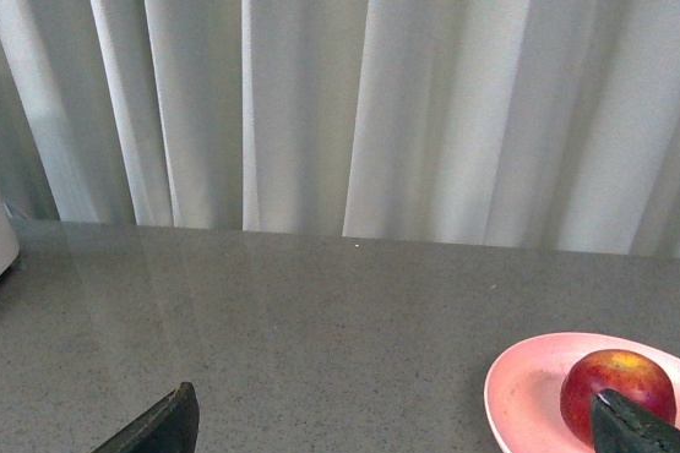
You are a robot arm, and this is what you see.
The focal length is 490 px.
Question: Side offset from my fingertips to the apple at (621,370)?
1) right: 20cm
2) left: 20cm
Answer: 1

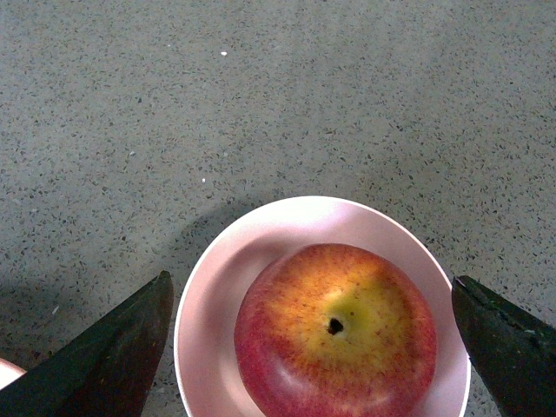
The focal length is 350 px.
Question: Side offset from my fingertips to the apple at (334,334)? Use centimeters. Round it.
Answer: right: 1cm

